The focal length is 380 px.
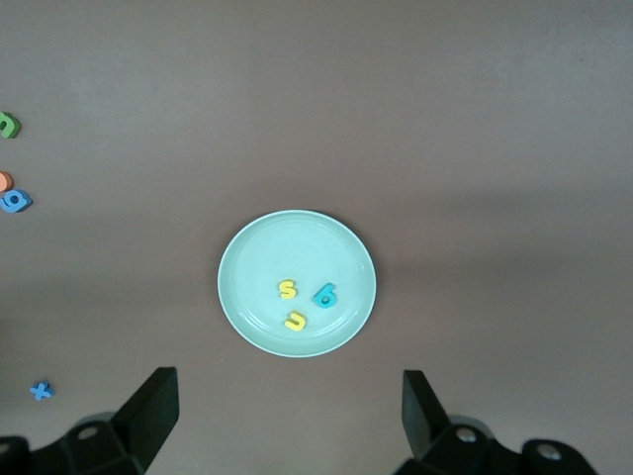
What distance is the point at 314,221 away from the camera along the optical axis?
0.470 metres

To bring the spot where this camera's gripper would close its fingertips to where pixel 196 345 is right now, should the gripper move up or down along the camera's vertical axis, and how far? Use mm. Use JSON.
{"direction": "down", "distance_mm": 90}

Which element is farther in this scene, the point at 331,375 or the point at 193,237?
the point at 331,375

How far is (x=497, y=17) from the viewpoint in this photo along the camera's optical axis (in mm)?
415

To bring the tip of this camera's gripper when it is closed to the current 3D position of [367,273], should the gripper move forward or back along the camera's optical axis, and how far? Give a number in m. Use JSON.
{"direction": "forward", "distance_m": 0.317}

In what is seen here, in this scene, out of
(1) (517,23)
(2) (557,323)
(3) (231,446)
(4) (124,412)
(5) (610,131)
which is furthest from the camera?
(3) (231,446)

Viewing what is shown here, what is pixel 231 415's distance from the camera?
0.564 meters

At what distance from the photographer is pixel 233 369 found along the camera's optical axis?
21.34 inches

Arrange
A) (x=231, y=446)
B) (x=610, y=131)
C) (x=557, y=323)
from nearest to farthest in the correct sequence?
(x=610, y=131)
(x=557, y=323)
(x=231, y=446)

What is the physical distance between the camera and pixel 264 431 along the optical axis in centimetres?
57.1

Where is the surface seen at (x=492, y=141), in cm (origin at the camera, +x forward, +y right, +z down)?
(45.0, 20.4, -11.6)

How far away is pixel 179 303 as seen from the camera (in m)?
0.516

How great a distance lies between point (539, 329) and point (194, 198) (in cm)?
48.6

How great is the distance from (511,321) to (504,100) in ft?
0.930

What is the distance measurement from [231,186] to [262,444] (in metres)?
0.392

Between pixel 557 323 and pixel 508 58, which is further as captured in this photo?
pixel 557 323

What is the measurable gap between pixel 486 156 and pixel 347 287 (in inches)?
9.15

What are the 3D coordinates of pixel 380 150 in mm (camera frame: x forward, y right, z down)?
(455, 73, -105)

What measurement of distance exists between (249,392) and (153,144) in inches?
14.24

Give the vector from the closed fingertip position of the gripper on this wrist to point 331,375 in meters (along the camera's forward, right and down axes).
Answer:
(0.377, 0.029, 0.133)

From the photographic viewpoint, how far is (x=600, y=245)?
1.578 ft

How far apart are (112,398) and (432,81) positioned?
0.614m

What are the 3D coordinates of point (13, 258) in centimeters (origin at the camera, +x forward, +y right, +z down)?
(50.3, -40.5, 2.6)

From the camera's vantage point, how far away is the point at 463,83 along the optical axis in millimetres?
433

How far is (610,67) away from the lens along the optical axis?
1.398 feet

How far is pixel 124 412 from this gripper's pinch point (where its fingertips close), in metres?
0.069

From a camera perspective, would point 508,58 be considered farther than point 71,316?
No
